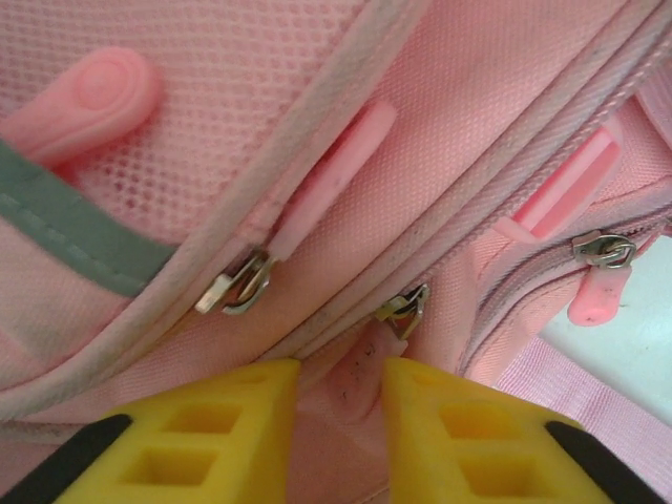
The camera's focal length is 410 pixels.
Toward the metal slider seen at (405, 308), does the bag seen at (452, 179) need to move up or down in the image?
Answer: down
Can you tell me which way the gripper should slide sideways to line up with the bag seen at (452, 179)?
Answer: right
Say right or left: where is the metal slider seen at (405, 308) relative to the gripper jaws in the photo?
Answer: right
